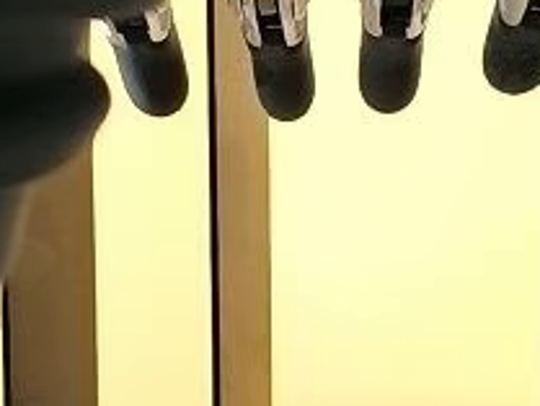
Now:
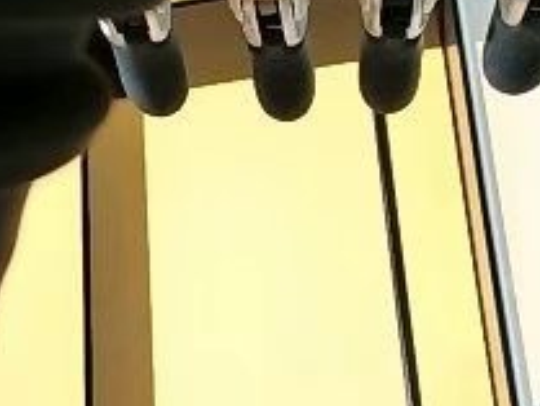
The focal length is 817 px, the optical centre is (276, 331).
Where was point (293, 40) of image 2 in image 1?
on the gripper
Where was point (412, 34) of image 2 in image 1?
on the gripper
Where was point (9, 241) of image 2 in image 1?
on the gripper
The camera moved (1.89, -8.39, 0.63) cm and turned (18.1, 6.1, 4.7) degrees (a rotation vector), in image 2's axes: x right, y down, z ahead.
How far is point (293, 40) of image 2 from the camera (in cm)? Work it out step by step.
Same point in image 1: it moves with the camera, so can't triangulate
Estimated depth ≈ 14.5 cm
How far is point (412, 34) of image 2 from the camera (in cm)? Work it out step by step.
Same point in image 1: it moves with the camera, so can't triangulate
Estimated depth ≈ 14.5 cm
